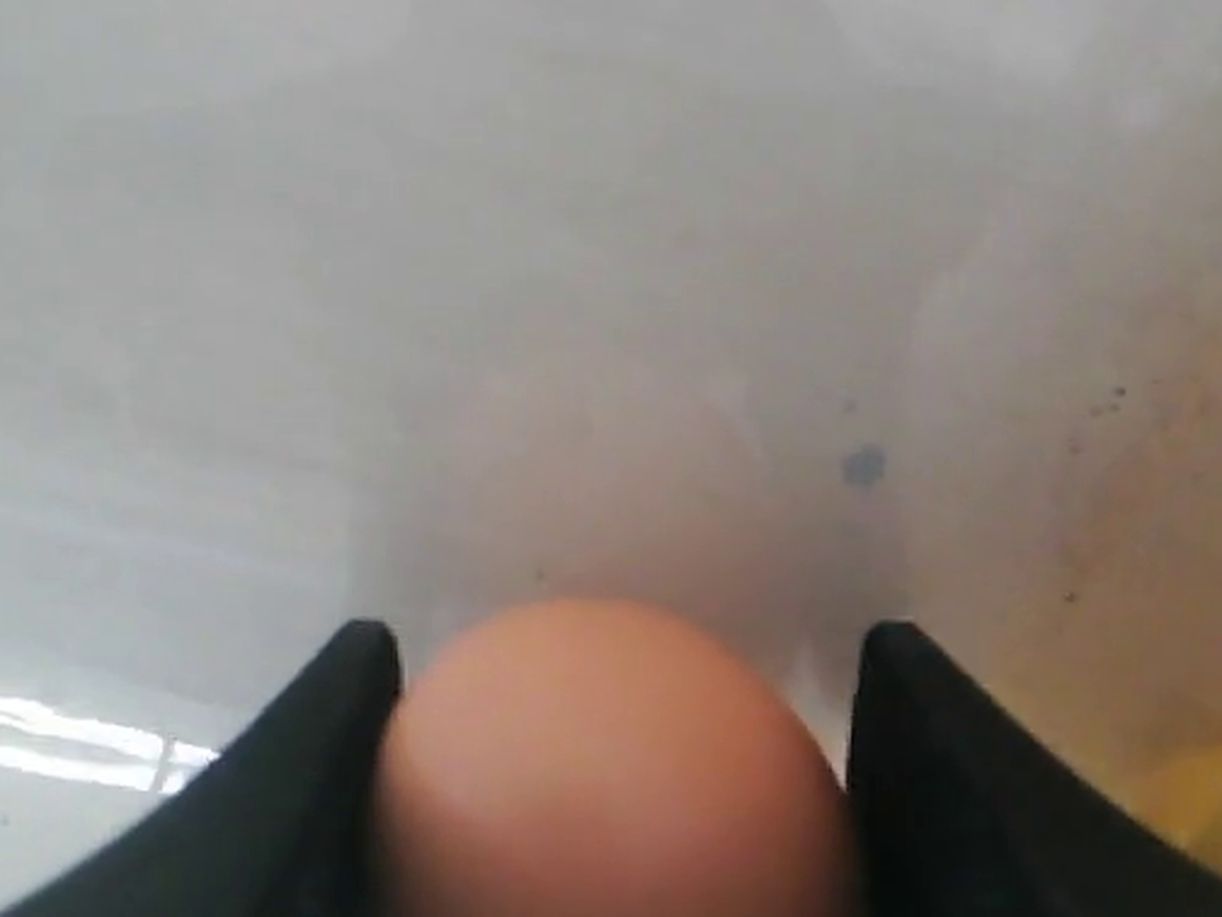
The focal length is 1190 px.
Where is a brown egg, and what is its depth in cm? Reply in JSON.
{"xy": [619, 843], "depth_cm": 8.9}
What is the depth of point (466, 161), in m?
0.097
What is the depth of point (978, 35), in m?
0.090
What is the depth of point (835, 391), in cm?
10.8
